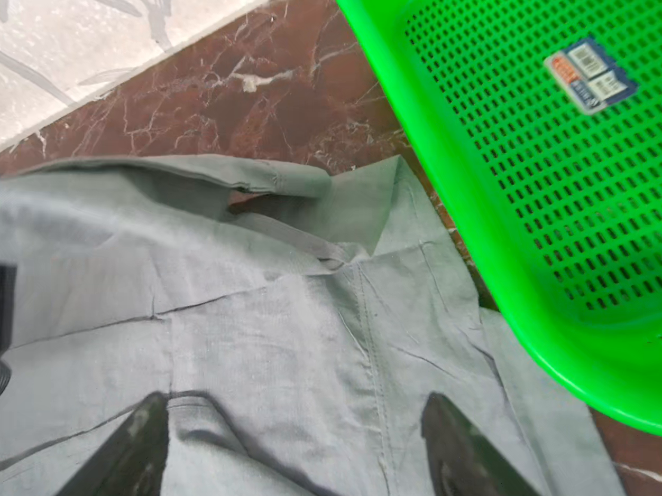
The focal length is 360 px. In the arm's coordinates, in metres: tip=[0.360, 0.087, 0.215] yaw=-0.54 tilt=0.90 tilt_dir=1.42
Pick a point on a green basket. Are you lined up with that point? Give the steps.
Green basket: pixel (634, 215)
Spot straight below the gripper: (406, 366)
Offset right in the image ≈ 0.154 m
Offset up in the image ≈ 0.088 m
Image right, in the arm's axes = (cos(yaw), sin(yaw)) = (cos(-0.54), sin(-0.54)) = (0.858, -0.514)
Image up, in the arm's axes = (-sin(yaw), cos(yaw)) = (0.514, 0.858)
Move = offset right * image right + offset up * image up = 0.154 * (0.858, -0.514) + 0.088 * (0.514, 0.858) = (0.177, -0.004) m
New position = tip + move = (0.360, 0.087) + (0.177, -0.004) = (0.537, 0.083) m
Length of the move = sqrt(0.177^2 + (-0.004)^2) = 0.177 m
Lined up (within 0.02 m)? 0.177 >= 0.02, so no
